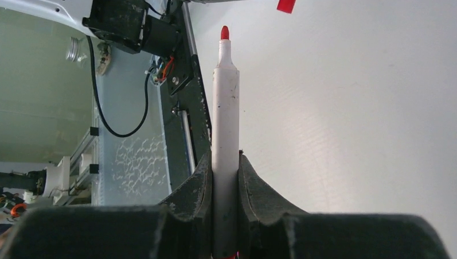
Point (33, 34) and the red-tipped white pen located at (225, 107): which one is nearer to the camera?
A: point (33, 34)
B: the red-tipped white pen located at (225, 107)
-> B
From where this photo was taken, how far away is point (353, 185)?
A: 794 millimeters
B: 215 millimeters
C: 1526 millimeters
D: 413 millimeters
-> B
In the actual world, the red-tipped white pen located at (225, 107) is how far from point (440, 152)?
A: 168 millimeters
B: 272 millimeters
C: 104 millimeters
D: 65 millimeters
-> A
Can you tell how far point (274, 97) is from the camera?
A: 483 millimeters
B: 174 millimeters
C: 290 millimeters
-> C
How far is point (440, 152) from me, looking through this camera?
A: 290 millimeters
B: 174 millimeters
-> B
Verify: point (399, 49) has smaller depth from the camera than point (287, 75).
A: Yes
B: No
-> A
